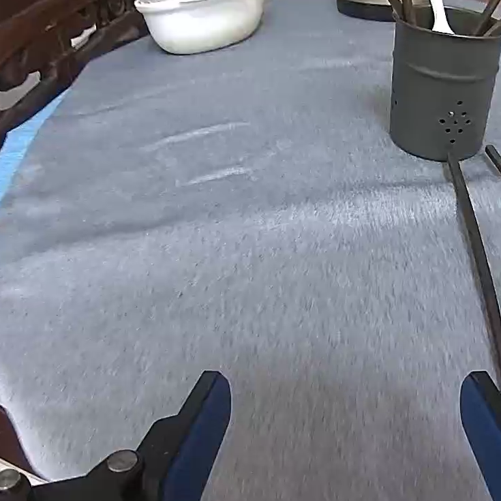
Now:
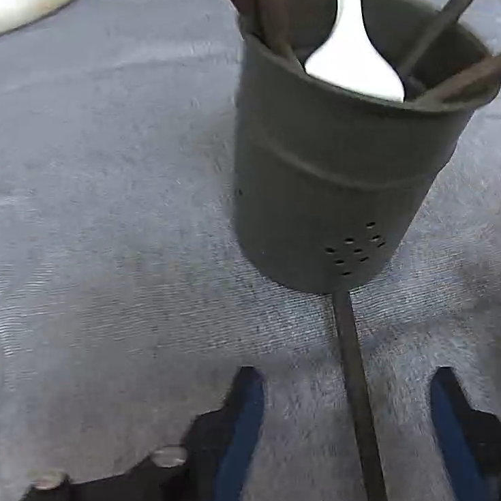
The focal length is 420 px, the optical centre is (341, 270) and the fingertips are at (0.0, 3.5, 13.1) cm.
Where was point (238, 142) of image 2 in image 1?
[393, 77]
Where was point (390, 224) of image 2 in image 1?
[473, 111]
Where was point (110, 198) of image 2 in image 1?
[314, 123]
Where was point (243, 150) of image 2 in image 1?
[396, 78]
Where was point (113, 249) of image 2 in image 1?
[319, 141]
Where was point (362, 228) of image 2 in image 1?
[456, 105]
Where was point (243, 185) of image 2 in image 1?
[397, 98]
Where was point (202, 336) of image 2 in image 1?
[375, 172]
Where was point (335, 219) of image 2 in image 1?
[443, 103]
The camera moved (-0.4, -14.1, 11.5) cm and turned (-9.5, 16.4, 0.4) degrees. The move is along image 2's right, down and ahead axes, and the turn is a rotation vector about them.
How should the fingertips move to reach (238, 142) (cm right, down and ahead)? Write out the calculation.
In image 1: (393, 77)
Lens distortion: too large to triangulate
Depth ≈ 13.1 cm
Right of the camera ≈ -3.4 cm
Down from the camera ≈ -4.2 cm
Offset = (right, down, depth) - fingertips = (-3.4, -4.2, 13.1) - (0.0, 3.5, 13.1) = (-3.4, -7.7, 0.0) cm
Between the fingers? no
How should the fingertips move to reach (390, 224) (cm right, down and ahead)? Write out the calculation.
In image 1: (473, 111)
Lens distortion: too large to triangulate
Depth ≈ 14.1 cm
Right of the camera = (x - centre x) * depth / focal length = (390 - 341) * 14.1 / 420 = 1.6 cm
Down from the camera = (y - centre y) * depth / focal length = (224 - 270) * 14.1 / 420 = -1.5 cm
Offset = (right, down, depth) - fingertips = (1.6, -1.5, 14.1) - (0.0, 3.5, 13.1) = (1.6, -5.0, 1.0) cm
Between the fingers? no
